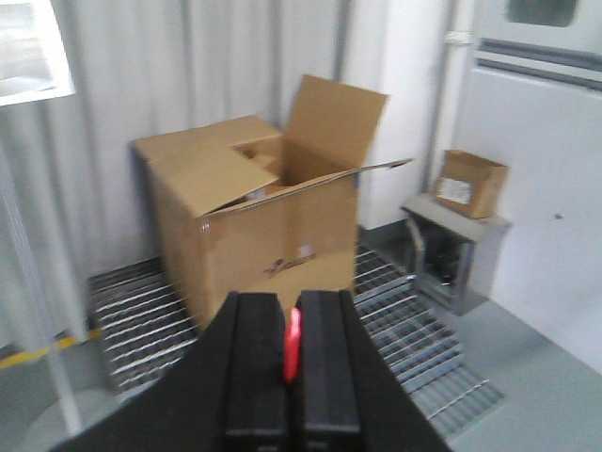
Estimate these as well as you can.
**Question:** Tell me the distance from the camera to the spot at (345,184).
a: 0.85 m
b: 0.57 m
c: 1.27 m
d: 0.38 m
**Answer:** c

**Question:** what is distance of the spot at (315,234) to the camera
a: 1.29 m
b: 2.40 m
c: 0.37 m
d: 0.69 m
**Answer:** a

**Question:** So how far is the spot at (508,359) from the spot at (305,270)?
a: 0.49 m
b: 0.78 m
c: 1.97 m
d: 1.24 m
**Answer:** b

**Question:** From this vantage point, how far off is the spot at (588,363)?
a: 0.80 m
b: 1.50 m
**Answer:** b

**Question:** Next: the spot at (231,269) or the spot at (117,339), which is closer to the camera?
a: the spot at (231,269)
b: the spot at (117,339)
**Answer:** a

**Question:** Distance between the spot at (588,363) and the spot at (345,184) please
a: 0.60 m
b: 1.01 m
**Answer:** b

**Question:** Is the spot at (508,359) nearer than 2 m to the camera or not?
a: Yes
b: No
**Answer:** a

